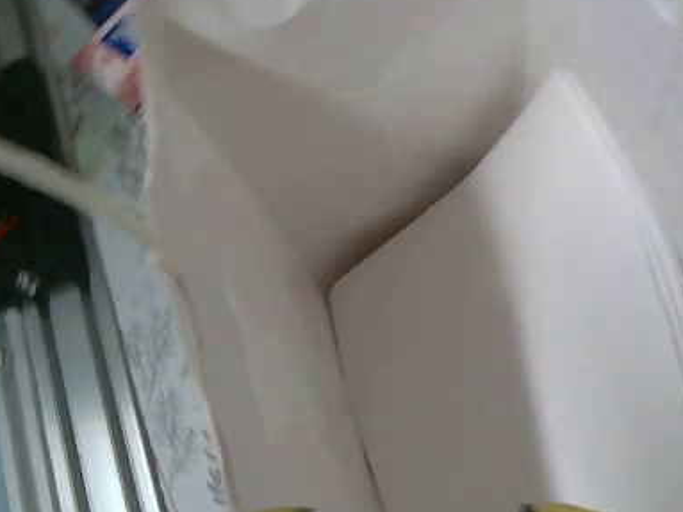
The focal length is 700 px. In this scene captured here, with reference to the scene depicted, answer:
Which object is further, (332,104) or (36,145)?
(36,145)

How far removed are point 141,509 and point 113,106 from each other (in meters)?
0.284

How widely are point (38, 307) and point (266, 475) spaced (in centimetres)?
36.0

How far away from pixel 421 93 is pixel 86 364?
31.3 cm

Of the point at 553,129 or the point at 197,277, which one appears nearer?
the point at 197,277

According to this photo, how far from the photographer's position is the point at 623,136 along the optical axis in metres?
0.194

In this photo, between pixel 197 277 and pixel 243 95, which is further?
pixel 243 95

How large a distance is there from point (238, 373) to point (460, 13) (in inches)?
4.67

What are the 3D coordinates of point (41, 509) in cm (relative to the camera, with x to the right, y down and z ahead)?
(-17.4, 14.8, 42.0)

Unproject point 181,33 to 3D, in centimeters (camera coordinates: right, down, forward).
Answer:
(-4.0, -5.6, 18.2)

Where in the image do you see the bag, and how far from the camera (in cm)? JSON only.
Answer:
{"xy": [246, 113], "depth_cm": 20.7}

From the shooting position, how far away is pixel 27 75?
0.539 m

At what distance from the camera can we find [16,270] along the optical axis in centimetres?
47.7

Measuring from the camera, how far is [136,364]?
17.37 inches

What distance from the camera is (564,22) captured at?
0.191m

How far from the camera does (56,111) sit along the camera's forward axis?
53.5cm

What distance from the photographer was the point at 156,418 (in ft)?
1.393

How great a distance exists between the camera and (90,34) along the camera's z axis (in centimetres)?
55.8
